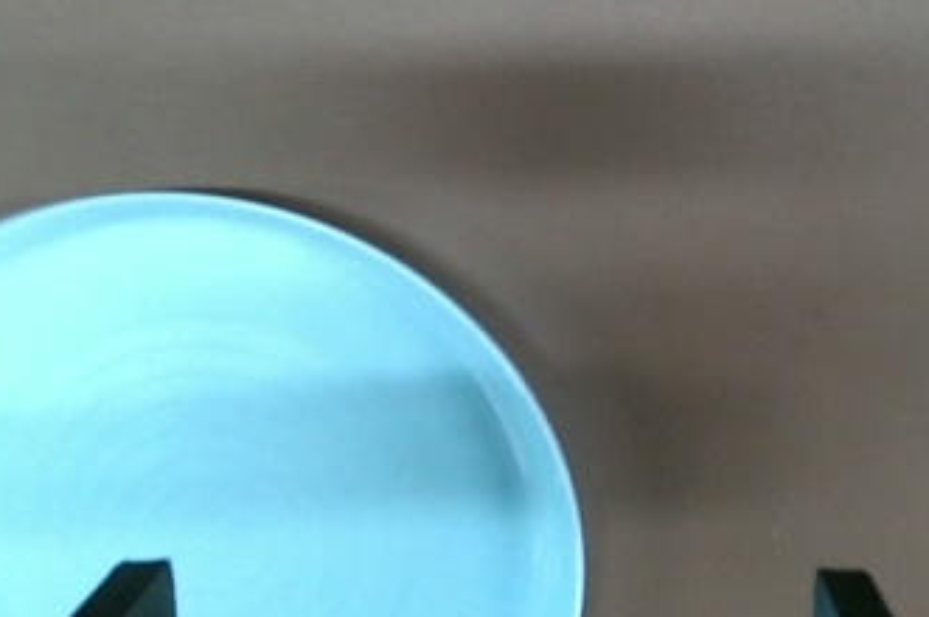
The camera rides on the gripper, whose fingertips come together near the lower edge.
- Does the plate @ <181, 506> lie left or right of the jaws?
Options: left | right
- left
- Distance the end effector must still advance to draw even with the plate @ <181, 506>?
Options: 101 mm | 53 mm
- 101 mm
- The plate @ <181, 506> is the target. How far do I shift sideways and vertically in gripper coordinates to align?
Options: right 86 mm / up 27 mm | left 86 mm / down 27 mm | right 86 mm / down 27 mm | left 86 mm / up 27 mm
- left 86 mm / down 27 mm
